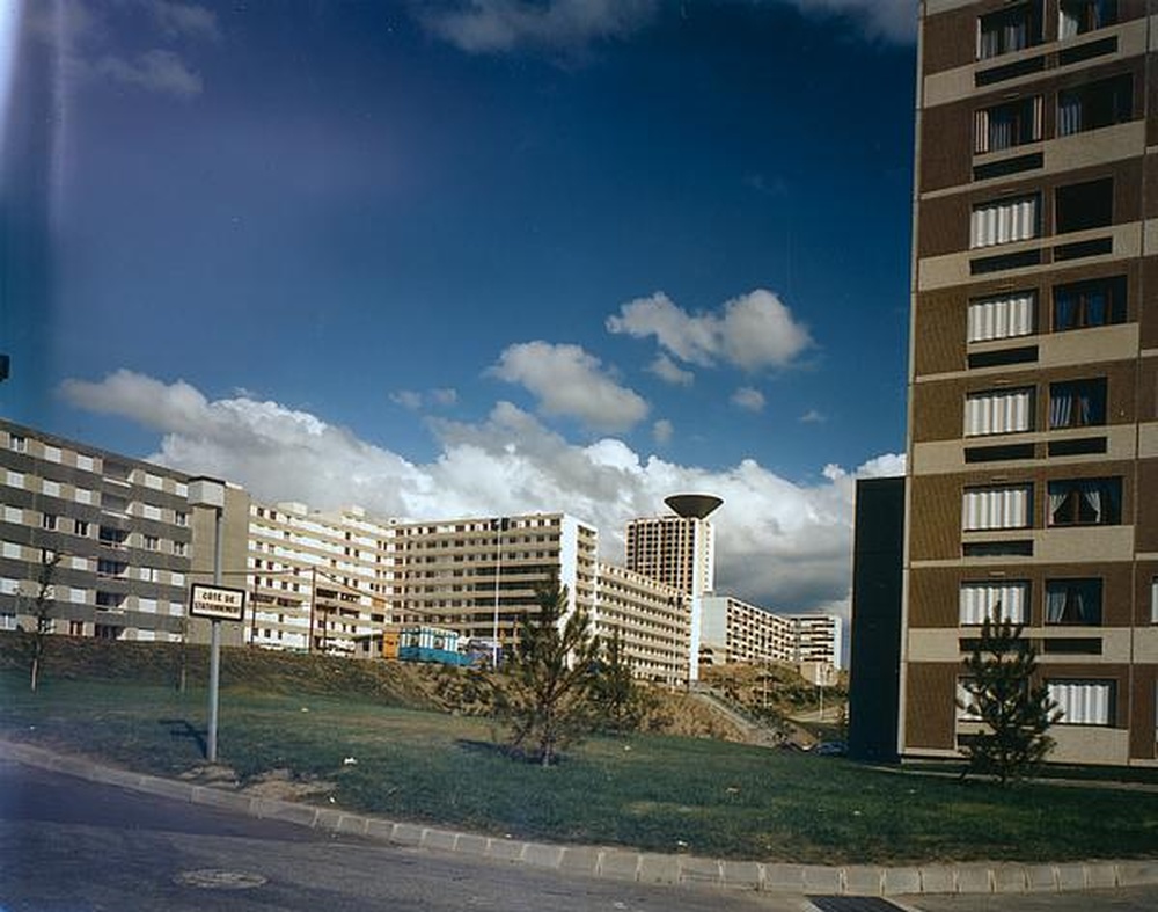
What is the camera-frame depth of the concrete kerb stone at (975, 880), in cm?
1085.2
